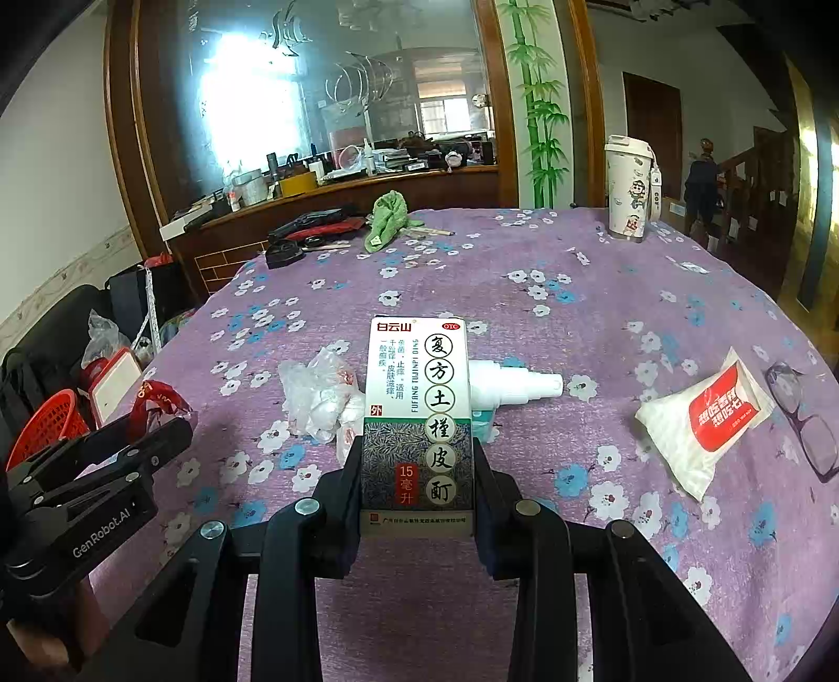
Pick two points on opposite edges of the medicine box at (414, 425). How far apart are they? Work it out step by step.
Actual size ~ 3.4 cm
Opposite edges: (363, 425), (471, 425)
Size in pixels = 471 - 363 = 108 px
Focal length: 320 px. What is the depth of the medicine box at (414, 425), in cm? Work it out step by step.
Depth = focal length * actual size / size in pixels = 320 * 3.4 / 108 = 10.1 cm
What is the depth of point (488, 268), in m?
0.381
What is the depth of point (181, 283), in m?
1.030
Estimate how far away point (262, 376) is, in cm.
26.8
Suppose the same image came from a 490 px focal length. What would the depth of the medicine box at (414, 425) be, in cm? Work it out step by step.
Depth = focal length * actual size / size in pixels = 490 * 3.4 / 108 = 15.4 cm
